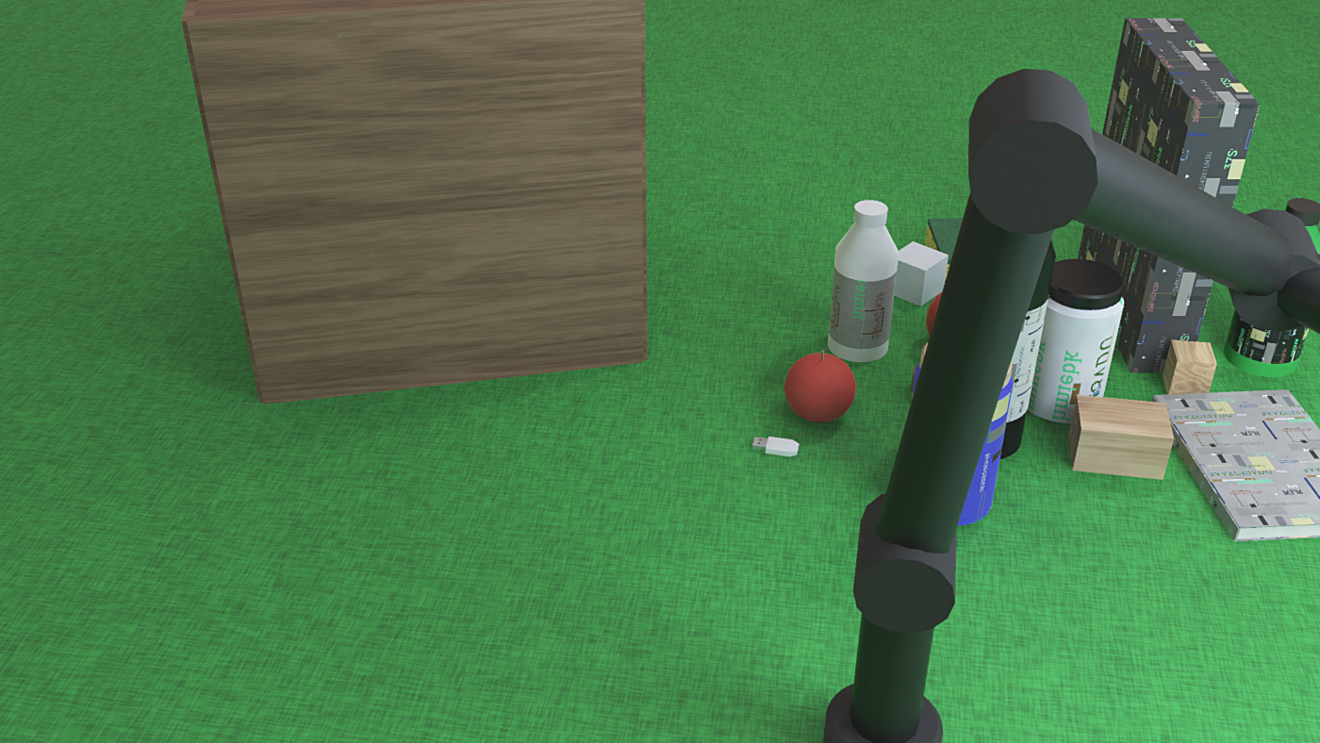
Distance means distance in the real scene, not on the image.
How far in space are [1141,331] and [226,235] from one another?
823 mm

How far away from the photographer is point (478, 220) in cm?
118.1

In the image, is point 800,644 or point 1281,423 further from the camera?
point 1281,423

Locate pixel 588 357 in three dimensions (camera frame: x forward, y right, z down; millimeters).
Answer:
(1284, -67, -13)

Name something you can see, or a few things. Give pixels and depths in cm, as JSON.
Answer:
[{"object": "box", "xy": [1185, 138], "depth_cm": 114.8}, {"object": "book", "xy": [1251, 460], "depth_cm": 114.9}]

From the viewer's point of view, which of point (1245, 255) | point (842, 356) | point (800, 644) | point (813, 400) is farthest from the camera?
point (842, 356)

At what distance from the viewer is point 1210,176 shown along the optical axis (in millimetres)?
1168

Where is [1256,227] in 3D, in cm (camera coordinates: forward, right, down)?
(82.5, 36.3, -8.7)

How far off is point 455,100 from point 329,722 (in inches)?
19.82

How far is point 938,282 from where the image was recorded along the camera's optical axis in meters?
1.393

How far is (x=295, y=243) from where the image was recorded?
1.160 m

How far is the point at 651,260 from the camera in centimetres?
146.2

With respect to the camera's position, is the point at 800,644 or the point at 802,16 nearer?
the point at 800,644

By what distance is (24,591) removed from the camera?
1039 mm

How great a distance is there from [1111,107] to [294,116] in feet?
2.565

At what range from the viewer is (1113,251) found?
1.334m

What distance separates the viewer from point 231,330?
4.419 feet

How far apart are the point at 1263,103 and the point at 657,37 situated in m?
0.847
